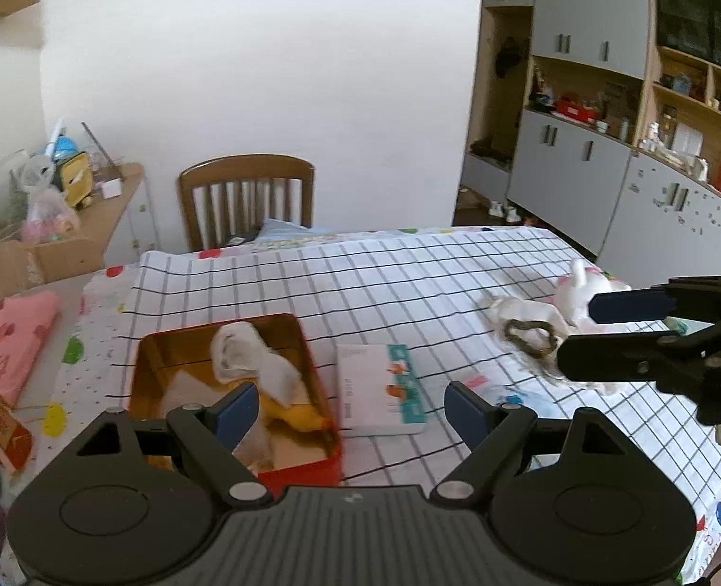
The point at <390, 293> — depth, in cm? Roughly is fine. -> 53 centimeters
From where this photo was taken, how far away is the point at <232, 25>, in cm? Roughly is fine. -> 82 centimeters
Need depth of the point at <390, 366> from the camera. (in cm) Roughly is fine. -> 38 centimeters
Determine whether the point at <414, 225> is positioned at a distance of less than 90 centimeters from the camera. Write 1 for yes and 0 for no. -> 0
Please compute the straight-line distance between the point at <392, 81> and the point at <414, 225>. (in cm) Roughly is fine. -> 64 centimeters
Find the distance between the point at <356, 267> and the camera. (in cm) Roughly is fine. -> 58 centimeters
